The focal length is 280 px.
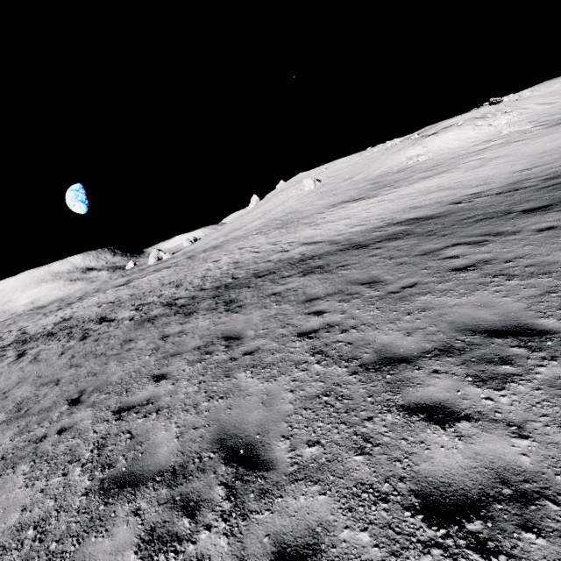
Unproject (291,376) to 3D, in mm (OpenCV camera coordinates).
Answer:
(190, 1668, 4875)

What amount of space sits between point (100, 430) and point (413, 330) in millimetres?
6072

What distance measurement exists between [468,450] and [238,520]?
7.71 ft

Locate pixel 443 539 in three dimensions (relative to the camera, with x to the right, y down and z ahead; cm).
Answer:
(124, 197, 213)

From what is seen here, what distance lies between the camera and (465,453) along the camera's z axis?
8.77ft

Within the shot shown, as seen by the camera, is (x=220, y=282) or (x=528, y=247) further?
(x=220, y=282)

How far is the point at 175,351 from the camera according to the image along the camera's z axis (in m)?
7.98

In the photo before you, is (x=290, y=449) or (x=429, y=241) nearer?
(x=290, y=449)

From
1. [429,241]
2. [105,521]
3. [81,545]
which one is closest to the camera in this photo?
[81,545]

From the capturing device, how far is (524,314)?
171 inches

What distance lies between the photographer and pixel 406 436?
3055 millimetres

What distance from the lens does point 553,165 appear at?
1552 centimetres

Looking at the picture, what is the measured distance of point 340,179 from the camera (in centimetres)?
4888

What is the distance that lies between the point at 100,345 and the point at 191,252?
1658 inches

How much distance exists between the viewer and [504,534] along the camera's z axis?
204 cm

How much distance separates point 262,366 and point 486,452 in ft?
12.1

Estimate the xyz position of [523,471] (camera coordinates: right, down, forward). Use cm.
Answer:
(206, 161, 238)

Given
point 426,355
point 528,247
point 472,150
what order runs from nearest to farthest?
1. point 426,355
2. point 528,247
3. point 472,150

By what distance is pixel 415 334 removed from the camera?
4824 millimetres

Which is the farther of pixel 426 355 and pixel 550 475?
pixel 426 355

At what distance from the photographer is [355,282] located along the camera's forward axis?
844 cm

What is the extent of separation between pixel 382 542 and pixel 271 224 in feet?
123

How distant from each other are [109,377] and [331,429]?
7.01 metres
